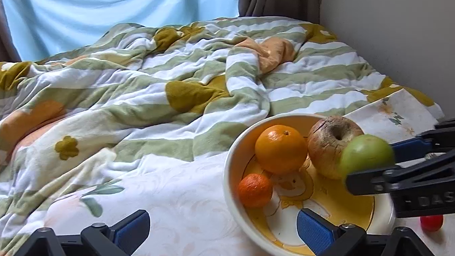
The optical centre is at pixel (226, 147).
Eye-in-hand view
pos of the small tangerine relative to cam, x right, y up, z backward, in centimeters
[3.1, -3.4, -24.4]
